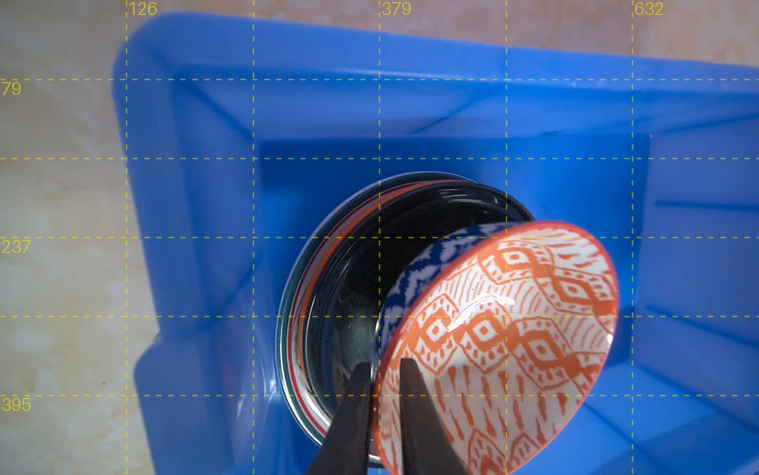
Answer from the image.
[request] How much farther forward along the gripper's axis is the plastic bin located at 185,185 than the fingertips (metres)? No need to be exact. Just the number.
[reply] 0.01
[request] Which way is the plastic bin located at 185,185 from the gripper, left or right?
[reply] left
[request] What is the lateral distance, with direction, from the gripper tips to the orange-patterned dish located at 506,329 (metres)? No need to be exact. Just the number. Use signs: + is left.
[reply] -0.07
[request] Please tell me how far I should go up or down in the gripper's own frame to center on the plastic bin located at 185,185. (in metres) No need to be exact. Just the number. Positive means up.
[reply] +0.06
